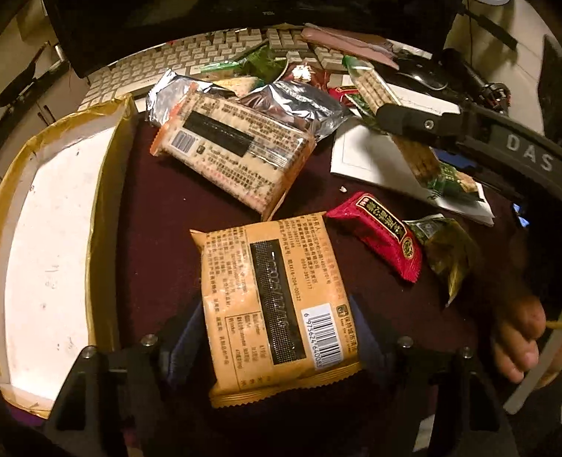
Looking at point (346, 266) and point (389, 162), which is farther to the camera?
point (389, 162)

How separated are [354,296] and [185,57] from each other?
0.33 metres

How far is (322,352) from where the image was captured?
8.6 centimetres

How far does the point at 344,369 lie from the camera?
84mm

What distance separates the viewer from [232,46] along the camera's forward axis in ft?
0.75

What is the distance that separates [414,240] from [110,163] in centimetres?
21.1

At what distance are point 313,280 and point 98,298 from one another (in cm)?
11.2

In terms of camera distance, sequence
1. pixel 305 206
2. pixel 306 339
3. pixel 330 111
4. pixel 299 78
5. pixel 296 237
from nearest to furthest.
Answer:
pixel 306 339 → pixel 296 237 → pixel 305 206 → pixel 330 111 → pixel 299 78

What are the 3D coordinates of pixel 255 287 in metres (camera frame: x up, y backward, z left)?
(-0.026, -0.098, 0.011)

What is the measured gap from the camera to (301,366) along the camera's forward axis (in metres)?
0.08

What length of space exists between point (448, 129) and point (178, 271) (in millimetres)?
160

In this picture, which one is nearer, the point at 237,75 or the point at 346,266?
the point at 346,266

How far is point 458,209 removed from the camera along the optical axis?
0.485ft

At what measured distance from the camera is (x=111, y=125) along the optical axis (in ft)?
0.62

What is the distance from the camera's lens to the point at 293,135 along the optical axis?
126mm

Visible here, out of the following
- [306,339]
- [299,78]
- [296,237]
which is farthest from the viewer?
[299,78]

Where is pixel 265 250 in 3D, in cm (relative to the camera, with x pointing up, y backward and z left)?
(-1.0, -10.6, 0.7)

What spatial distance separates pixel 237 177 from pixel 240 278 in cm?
6.2

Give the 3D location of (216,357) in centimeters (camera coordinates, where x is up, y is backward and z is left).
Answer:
(-5.4, -8.3, 2.7)

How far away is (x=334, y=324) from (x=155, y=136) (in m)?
0.21

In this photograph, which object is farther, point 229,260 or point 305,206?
point 305,206

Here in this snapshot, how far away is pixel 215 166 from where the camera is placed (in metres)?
0.14

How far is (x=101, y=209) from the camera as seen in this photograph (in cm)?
10.8
